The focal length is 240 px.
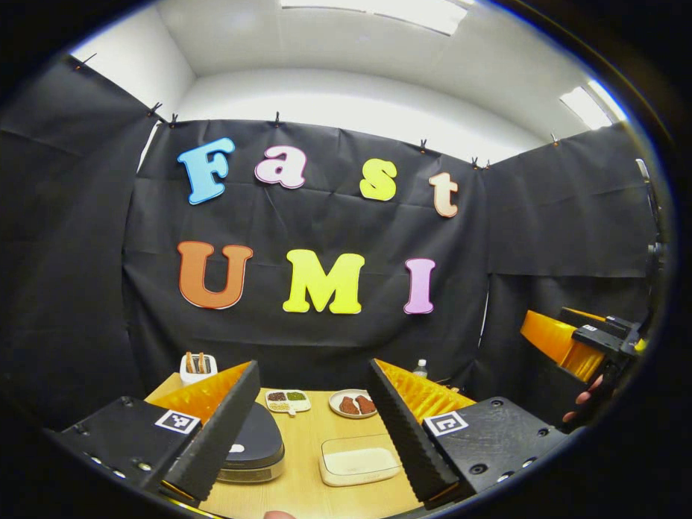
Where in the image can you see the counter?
(301, 469)

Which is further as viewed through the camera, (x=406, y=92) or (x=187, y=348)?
(x=406, y=92)

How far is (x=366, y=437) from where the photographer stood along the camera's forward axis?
52.4cm

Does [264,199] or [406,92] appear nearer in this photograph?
[264,199]

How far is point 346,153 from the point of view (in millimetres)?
1021

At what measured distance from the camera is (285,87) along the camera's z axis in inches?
38.97

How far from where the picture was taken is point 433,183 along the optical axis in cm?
107.4

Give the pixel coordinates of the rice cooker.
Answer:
(253, 446)

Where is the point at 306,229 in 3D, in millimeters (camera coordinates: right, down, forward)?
(-162, -144, 977)

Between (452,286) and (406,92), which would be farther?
(406,92)

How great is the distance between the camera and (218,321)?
82.4cm

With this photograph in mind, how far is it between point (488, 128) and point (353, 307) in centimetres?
181.9

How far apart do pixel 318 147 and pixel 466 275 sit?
3.262 feet

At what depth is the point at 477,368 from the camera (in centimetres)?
95.2

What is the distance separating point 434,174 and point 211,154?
3.528ft

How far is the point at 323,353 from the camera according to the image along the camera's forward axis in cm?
94.8

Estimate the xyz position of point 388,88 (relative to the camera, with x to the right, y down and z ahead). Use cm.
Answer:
(34.0, -134.6, 122.7)

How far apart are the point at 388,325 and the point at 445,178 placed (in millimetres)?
859

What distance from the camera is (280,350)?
2.924 ft
